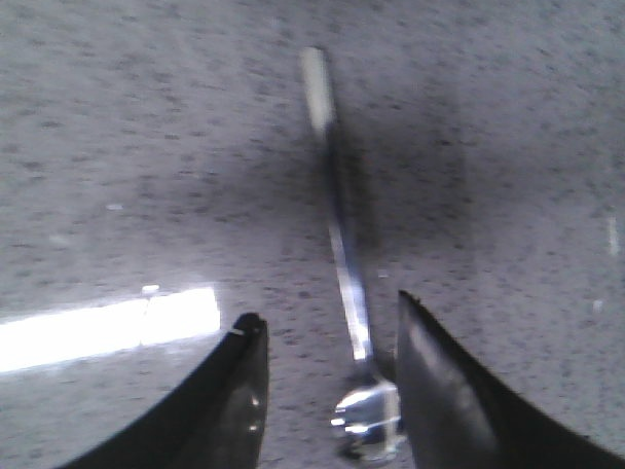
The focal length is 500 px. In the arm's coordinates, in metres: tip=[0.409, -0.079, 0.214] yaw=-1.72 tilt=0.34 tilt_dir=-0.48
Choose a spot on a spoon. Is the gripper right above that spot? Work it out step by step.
Spoon: pixel (366, 422)
Spot straight below the gripper: (310, 276)
Offset right in the picture ≈ 0.024 m
Offset up in the picture ≈ -0.066 m
Picture right, in the arm's axes = (cos(yaw), sin(yaw)) = (cos(-1.72), sin(-1.72)) = (-0.149, -0.989)
Picture up, in the arm's axes = (-sin(yaw), cos(yaw)) = (0.989, -0.149)
Move = offset right × picture right + offset up × picture up = 0.024 × (-0.149, -0.989) + (-0.066) × (0.989, -0.149) = (-0.069, -0.014) m
Goal = tip + move = (0.409, -0.079) + (-0.069, -0.014) = (0.340, -0.093) m
Length of the move = √((-0.069)² + (-0.014)²) = 0.070 m
Lined up (within 0.02 m)? 0.070 ≥ 0.02, so no
